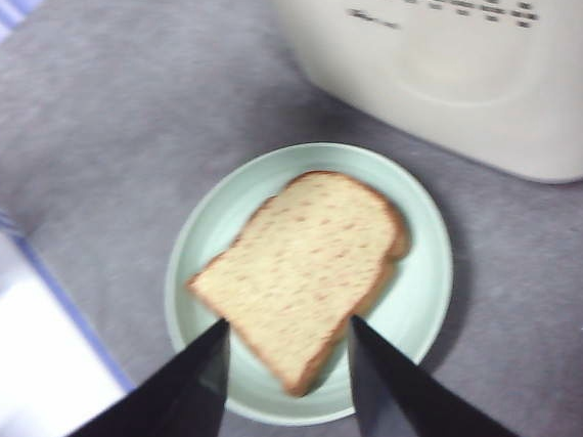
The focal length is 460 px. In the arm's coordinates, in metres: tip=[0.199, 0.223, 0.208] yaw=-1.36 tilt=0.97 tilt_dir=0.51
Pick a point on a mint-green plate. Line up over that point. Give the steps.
Mint-green plate: pixel (408, 312)
Going straight down, the gripper lands at: (409, 425)
Offset right in the picture: about 0.009 m
Offset up in the picture: about 0.066 m
Picture right, in the arm's axes = (cos(yaw), sin(yaw)) = (cos(-1.36), sin(-1.36)) = (0.209, -0.978)
Picture up, in the arm's axes = (-sin(yaw), cos(yaw)) = (0.978, 0.209)
Move = offset right * picture right + offset up * picture up = 0.009 * (0.209, -0.978) + 0.066 * (0.978, 0.209) = (0.066, 0.005) m
Target = tip + move = (0.199, 0.223) + (0.066, 0.005) = (0.265, 0.228) m
Distance to move = sqrt(0.066^2 + 0.005^2) = 0.066 m
Lined up already (within 0.02 m)? 0.066 >= 0.02, so no
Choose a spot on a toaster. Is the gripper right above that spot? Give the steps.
Toaster: pixel (486, 69)
Going straight down, the gripper lands at: (409, 425)
Offset right in the picture: about 0.074 m
Offset up in the picture: about 0.146 m
Picture right, in the arm's axes = (cos(yaw), sin(yaw)) = (cos(-1.36), sin(-1.36)) = (0.209, -0.978)
Picture up, in the arm's axes = (-sin(yaw), cos(yaw)) = (0.978, 0.209)
Move = offset right * picture right + offset up * picture up = 0.074 * (0.209, -0.978) + 0.146 * (0.978, 0.209) = (0.158, -0.042) m
Target = tip + move = (0.199, 0.223) + (0.158, -0.042) = (0.357, 0.181) m
Distance to move = sqrt(0.158^2 + (-0.042)^2) = 0.163 m
Lined up (within 0.02 m)? 0.163 >= 0.02, so no
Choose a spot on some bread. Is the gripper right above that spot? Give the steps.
Bread: pixel (309, 264)
Going straight down, the gripper lands at: (409, 425)
Offset right in the picture: about -0.049 m
Offset up in the picture: about 0.097 m
Picture right, in the arm's axes = (cos(yaw), sin(yaw)) = (cos(-1.36), sin(-1.36)) = (0.209, -0.978)
Picture up, in the arm's axes = (-sin(yaw), cos(yaw)) = (0.978, 0.209)
Move = offset right * picture right + offset up * picture up = -0.049 * (0.209, -0.978) + 0.097 * (0.978, 0.209) = (0.085, 0.068) m
Target = tip + move = (0.199, 0.223) + (0.085, 0.068) = (0.284, 0.291) m
Distance to move = sqrt(0.085^2 + 0.068^2) = 0.109 m
Lined up (within 0.02 m)? 0.109 >= 0.02, so no
